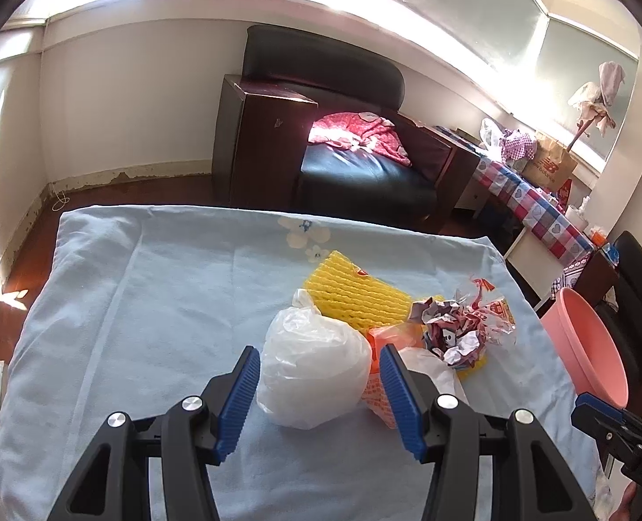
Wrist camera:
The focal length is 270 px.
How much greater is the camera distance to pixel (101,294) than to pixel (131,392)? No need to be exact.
~0.04 metres
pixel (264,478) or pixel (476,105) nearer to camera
pixel (264,478)
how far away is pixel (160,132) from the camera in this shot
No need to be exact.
~1.05 metres
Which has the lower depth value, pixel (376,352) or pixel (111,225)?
pixel (376,352)
